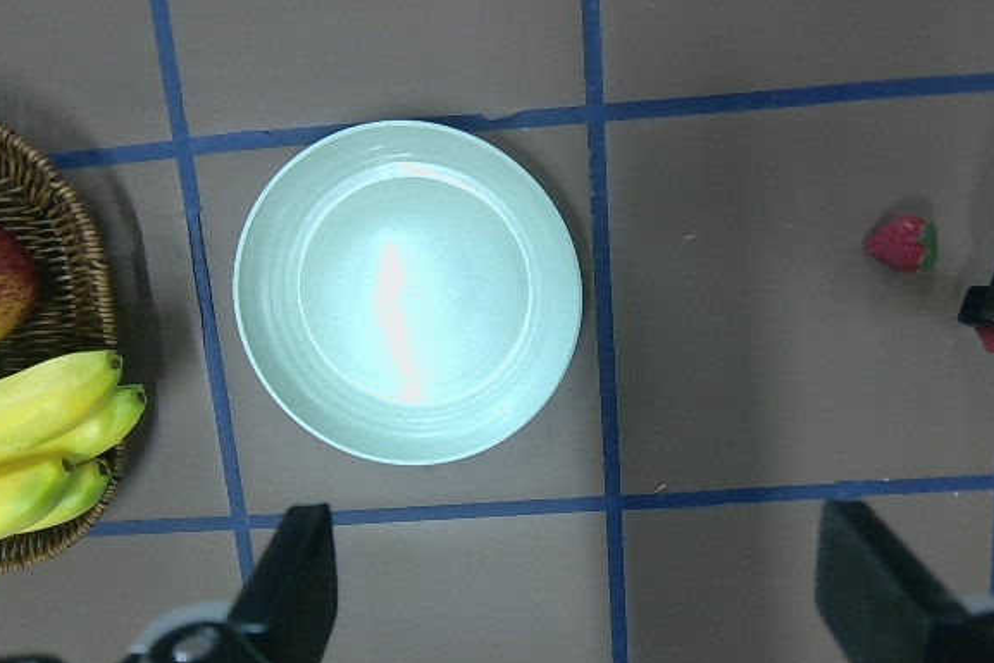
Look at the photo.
1. I'd like to know the width of the strawberry @ (903, 241).
(A) 1.7 centimetres
(B) 3.4 centimetres
(B) 3.4 centimetres
